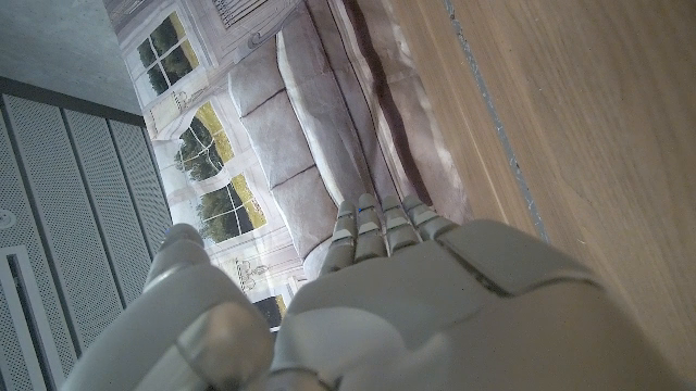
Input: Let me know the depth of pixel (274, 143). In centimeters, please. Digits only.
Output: 62
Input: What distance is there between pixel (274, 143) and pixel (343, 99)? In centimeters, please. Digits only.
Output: 20
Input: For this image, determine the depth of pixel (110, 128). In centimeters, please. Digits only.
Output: 143
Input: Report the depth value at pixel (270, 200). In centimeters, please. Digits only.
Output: 64
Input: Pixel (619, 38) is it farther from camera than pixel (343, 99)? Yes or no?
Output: no
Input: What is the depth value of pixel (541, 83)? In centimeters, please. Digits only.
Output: 21
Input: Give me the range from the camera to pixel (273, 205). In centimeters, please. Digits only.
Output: 64
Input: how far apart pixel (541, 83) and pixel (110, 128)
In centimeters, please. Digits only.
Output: 199
